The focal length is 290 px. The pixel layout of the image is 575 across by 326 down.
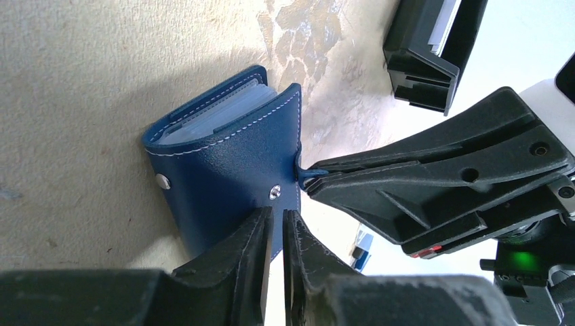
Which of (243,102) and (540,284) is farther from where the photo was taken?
(540,284)

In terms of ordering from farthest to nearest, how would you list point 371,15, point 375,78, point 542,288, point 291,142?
point 375,78 > point 371,15 > point 542,288 > point 291,142

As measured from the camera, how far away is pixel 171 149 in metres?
0.098

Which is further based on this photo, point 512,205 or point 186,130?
point 512,205

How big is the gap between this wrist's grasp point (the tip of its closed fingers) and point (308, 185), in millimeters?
23

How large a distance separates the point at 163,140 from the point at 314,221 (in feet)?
0.755

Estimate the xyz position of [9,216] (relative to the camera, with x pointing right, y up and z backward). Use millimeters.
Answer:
(-76, -14, -77)

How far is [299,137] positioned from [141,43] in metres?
0.080

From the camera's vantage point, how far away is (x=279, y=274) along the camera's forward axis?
27.1 centimetres

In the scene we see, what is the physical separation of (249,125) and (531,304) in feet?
0.845

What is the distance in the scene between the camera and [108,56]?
0.086 metres

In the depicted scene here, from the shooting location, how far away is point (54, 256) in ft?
0.298

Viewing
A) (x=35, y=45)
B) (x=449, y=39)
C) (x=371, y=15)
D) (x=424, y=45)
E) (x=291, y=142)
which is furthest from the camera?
(x=449, y=39)

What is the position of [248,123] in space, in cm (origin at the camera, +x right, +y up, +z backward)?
(-1.7, 1.6, -11.1)

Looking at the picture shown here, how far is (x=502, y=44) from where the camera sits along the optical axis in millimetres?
575

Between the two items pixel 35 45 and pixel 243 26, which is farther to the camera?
pixel 243 26

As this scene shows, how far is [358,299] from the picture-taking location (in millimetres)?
31

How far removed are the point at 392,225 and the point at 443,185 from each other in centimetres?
4.9

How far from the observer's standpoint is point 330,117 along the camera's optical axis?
252mm

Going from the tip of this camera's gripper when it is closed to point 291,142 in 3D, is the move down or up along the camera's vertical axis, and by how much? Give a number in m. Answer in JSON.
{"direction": "up", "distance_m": 0.035}

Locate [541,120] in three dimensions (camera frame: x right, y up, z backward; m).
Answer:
(0.130, 0.023, -0.150)

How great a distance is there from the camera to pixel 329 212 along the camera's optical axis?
34.9cm

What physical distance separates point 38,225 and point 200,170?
4.9cm

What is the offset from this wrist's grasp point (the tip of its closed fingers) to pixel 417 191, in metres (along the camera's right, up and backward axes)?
(0.079, 0.009, -0.017)

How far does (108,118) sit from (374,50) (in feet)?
0.875

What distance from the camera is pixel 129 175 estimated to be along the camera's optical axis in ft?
0.342

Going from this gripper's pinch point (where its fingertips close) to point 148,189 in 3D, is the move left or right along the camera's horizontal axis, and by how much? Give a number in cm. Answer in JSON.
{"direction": "left", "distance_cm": 4.8}
